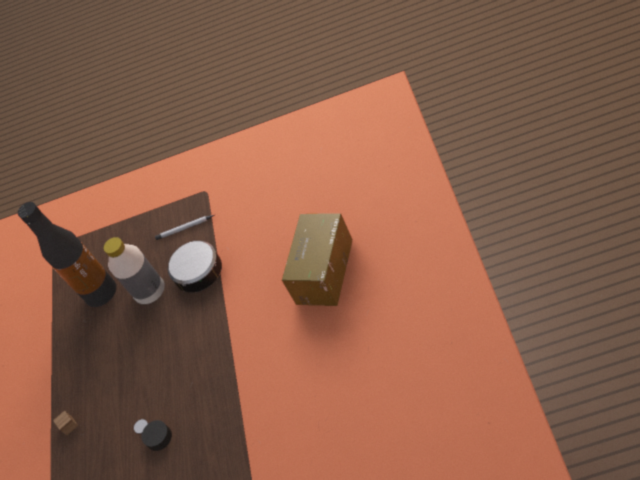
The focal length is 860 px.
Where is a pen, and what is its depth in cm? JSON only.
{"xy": [183, 227], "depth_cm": 149.5}
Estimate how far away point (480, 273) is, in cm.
127.3
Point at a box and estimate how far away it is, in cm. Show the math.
Position in the image: (317, 259)
Endpoints: (306, 304), (327, 214)
Size in pixels = sqrt((327 - 306)**2 + (304 - 214)**2) = 92 px
Physical size ~ 14.2 cm
Distance = focal length * physical size / size in pixels = 860 * 14.2 / 92 = 132.7 cm
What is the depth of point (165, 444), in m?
1.250
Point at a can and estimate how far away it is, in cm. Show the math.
Position in the image: (195, 266)
Endpoints: (174, 282), (215, 251)
Size in pixels = sqrt((215 - 174)**2 + (282 - 251)**2) = 51 px
Physical size ~ 8.3 cm
Distance = focal length * physical size / size in pixels = 860 * 8.3 / 51 = 140.0 cm
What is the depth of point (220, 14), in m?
3.148
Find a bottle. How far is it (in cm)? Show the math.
Position in the image: (69, 258)
Endpoints: (52, 265), (79, 240)
Size in pixels = sqrt((79 - 52)**2 + (265 - 240)**2) = 37 px
Physical size ~ 5.7 cm
Distance = focal length * physical size / size in pixels = 860 * 5.7 / 37 = 132.5 cm
